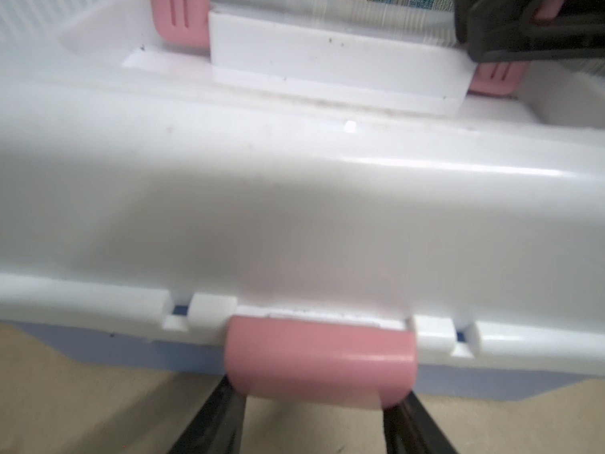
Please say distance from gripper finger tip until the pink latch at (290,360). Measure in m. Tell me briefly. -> Around 0.035 m to the pink latch at (290,360).
